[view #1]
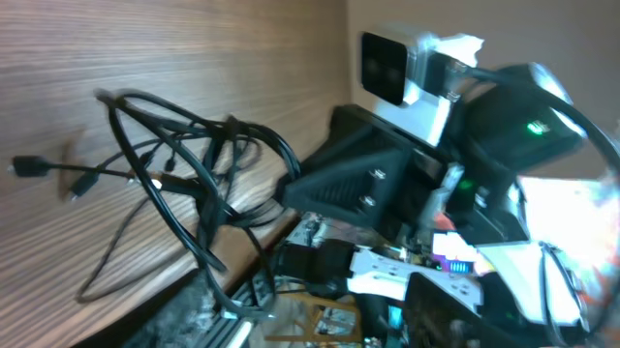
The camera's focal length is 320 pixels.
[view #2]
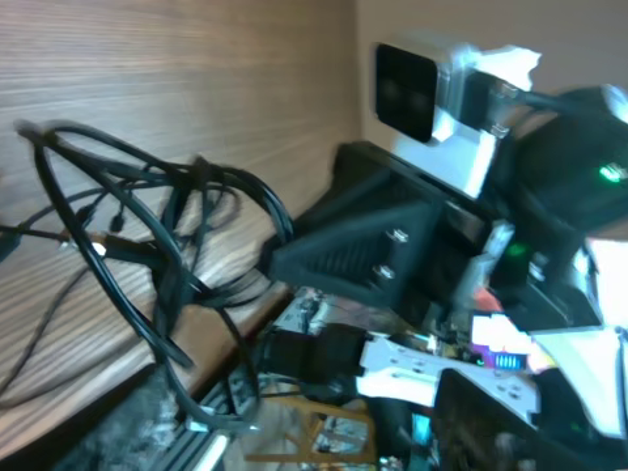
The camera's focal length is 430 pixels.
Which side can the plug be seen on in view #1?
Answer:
Left
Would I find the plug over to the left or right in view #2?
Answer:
Left
